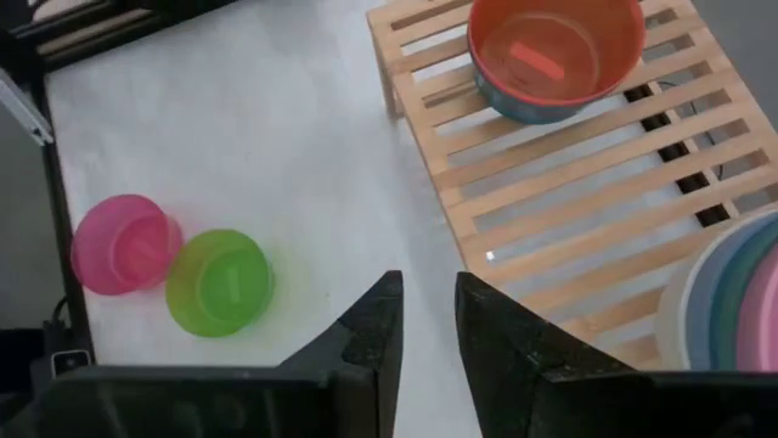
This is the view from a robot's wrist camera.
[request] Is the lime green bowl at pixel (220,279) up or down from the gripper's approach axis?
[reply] Down.
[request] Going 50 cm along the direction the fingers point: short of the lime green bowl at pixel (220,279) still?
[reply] No.
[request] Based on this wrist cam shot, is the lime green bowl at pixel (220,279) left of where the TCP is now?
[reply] Yes.
